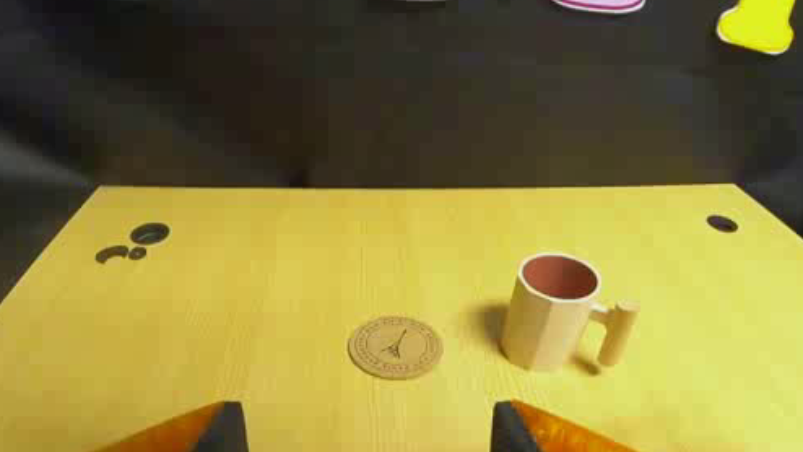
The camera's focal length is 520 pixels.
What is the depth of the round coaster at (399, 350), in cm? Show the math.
Physical span ≈ 9.3 cm
Edges: (348, 347), (442, 347)
Apparent span = 442 − 348 = 94 px
Depth = focal length × physical span ÷ apparent span = 520 × 9.3 ÷ 94 = 51.4 cm
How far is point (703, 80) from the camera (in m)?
0.66
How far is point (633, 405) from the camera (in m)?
0.40
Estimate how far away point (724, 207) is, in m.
0.75
